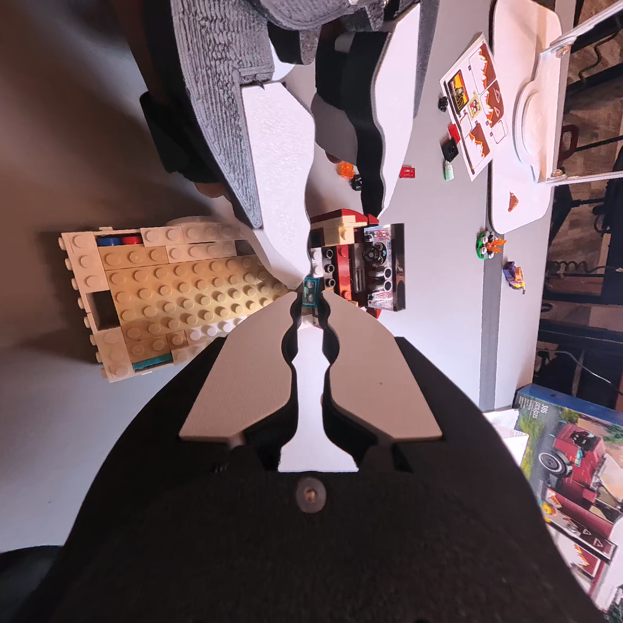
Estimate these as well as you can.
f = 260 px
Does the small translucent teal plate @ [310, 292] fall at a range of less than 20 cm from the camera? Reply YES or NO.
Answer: YES
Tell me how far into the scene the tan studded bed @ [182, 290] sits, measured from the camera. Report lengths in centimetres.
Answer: approximately 12.4 cm
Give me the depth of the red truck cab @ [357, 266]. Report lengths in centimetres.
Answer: approximately 15.7 cm
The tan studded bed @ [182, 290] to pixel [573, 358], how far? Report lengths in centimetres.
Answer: approximately 214.1 cm
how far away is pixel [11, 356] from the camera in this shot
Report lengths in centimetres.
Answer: approximately 11.1 cm
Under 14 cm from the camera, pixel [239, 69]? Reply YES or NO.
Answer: YES
